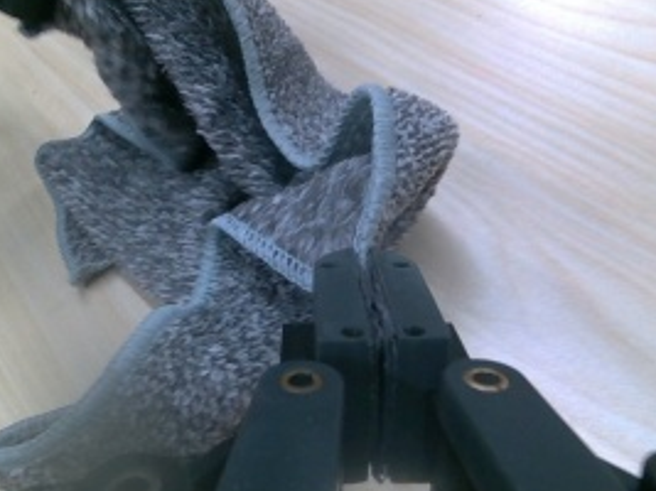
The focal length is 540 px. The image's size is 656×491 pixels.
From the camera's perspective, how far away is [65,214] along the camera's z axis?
23.5cm

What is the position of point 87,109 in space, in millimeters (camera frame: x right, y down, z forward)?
(-133, -75, 292)

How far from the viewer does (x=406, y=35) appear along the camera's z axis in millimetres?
257

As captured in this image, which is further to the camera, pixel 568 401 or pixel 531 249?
pixel 531 249

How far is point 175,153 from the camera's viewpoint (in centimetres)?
21.7

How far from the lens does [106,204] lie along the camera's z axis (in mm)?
226

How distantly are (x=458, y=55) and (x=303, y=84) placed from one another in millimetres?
95

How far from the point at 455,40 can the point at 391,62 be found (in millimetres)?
30

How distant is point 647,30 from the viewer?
221 millimetres

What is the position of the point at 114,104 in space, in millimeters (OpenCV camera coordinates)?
(-115, -76, 286)

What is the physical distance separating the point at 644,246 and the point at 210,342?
14.2 centimetres

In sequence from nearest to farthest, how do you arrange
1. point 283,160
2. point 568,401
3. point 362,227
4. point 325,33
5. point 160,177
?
point 362,227 < point 568,401 < point 283,160 < point 160,177 < point 325,33

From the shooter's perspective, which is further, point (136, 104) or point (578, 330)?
point (136, 104)

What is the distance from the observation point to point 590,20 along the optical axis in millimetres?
232

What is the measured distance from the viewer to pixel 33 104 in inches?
12.12

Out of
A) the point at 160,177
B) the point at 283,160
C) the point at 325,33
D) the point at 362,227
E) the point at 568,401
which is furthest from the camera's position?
the point at 325,33

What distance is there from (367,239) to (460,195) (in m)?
0.081

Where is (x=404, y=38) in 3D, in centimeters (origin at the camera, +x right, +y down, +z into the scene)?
(3.6, -9.8, 25.7)

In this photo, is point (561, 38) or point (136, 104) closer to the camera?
point (136, 104)

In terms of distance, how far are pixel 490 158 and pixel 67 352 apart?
0.602ft

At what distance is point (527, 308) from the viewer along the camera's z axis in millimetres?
174

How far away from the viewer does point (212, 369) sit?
0.114m

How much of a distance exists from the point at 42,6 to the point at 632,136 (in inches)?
8.37
